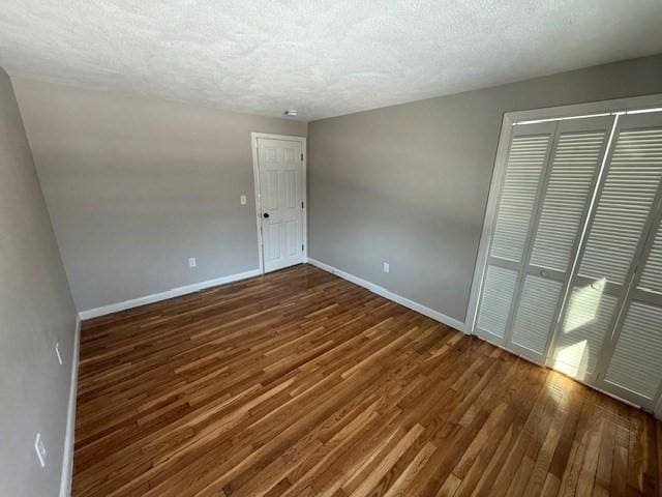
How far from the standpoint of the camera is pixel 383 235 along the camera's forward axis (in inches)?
130

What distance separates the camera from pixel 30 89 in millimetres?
2182

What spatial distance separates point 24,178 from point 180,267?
165 centimetres

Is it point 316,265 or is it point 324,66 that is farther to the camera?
point 316,265

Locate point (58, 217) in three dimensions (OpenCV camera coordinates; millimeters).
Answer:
(-2583, -289, 2451)

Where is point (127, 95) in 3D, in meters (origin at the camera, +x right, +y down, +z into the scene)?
(-2.04, -1.53, 2.60)

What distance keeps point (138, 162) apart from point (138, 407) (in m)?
2.36

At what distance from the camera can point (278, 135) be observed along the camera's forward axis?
12.3 feet

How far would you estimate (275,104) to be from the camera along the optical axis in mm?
2908

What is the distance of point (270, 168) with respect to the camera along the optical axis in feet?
12.4

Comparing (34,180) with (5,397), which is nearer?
(5,397)

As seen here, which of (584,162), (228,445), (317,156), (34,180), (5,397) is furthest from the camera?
(317,156)

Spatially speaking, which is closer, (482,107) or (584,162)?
(584,162)

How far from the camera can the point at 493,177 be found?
2254 millimetres

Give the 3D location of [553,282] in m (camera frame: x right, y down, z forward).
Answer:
(1.80, 0.27, 2.09)

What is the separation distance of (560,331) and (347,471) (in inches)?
78.1

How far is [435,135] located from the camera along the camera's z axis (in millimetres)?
2578

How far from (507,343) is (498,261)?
0.77 m

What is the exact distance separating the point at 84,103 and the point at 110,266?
1598 mm

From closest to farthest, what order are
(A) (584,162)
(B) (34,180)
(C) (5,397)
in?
(C) (5,397) → (A) (584,162) → (B) (34,180)

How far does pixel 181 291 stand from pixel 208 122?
213 cm

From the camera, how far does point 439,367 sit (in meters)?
2.21

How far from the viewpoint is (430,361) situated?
2.27 metres
